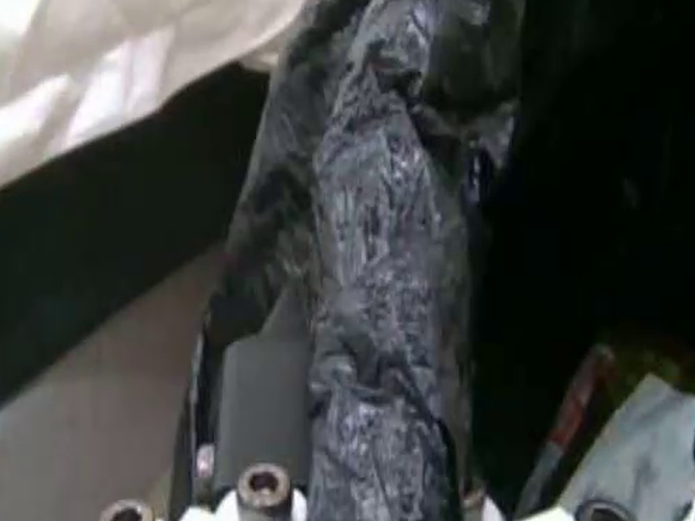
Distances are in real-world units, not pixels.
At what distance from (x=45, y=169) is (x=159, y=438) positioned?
0.26 m

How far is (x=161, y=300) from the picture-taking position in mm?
603

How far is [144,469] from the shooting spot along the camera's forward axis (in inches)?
24.61

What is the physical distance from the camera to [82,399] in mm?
524

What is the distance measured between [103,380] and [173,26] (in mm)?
227

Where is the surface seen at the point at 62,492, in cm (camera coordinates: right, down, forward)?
(-22.6, 13.7, 51.4)

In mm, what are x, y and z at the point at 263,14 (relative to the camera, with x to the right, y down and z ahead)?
(-65, -140, 528)

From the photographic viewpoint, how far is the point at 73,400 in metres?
0.52

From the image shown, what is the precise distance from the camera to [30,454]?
47.6 cm

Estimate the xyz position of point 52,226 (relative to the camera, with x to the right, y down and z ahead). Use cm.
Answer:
(-20.5, -1.9, 45.8)

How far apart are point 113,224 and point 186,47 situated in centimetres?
11.8

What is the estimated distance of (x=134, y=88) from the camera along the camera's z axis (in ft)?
1.47

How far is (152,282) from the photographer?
0.58m

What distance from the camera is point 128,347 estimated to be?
22.64 inches

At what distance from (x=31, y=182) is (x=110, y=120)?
0.06m

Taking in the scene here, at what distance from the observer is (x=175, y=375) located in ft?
2.13
